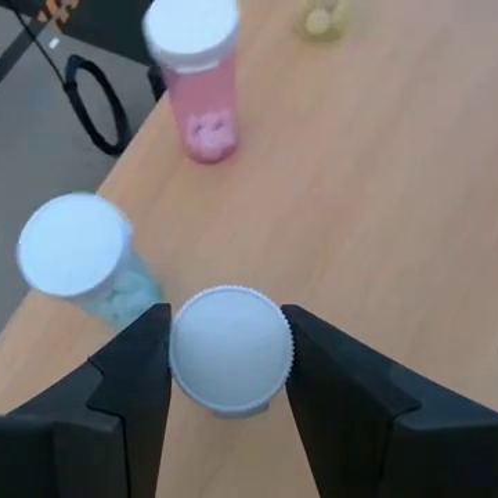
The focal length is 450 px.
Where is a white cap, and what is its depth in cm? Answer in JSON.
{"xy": [230, 331], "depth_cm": 9.1}
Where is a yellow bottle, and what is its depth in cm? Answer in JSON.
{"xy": [323, 21], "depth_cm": 18.5}
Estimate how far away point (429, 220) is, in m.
0.157
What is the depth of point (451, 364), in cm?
14.0
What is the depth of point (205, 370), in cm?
9.0
